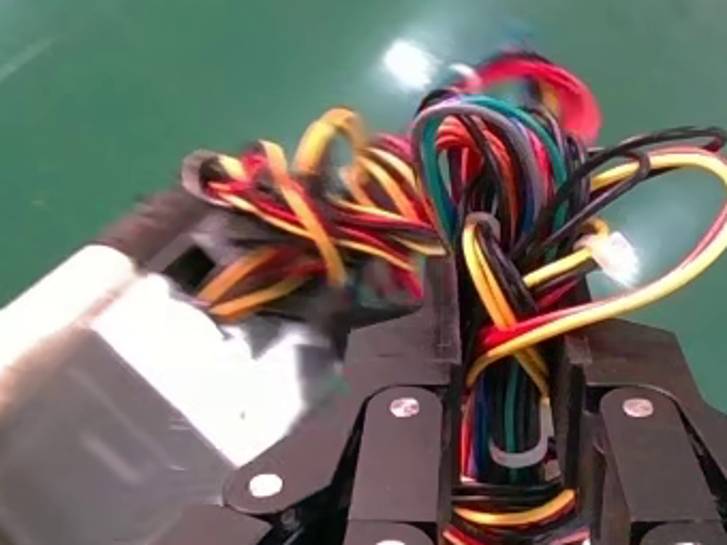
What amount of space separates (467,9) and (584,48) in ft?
0.99

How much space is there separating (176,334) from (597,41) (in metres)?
1.90

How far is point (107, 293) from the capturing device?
30.1 centimetres

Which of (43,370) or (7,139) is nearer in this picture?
(43,370)

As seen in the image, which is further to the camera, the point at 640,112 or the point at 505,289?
the point at 640,112

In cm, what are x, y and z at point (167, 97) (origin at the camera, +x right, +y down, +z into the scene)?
(-28.7, -26.0, 141.4)

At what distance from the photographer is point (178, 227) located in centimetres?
33.0

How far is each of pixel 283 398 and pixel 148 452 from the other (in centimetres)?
4.5

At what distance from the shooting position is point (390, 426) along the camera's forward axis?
0.11 meters

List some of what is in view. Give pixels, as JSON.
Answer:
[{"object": "wires", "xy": [507, 214]}]

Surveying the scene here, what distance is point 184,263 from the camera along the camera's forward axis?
0.31 metres

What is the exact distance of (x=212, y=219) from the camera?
32.1 cm

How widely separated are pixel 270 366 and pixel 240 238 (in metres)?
0.04

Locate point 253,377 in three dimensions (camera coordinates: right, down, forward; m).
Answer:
(-0.035, 0.034, 0.305)

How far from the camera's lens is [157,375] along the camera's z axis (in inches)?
11.42

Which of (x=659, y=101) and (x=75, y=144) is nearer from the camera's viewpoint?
(x=75, y=144)

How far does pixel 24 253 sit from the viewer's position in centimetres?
118.8

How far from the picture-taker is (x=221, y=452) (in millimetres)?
291
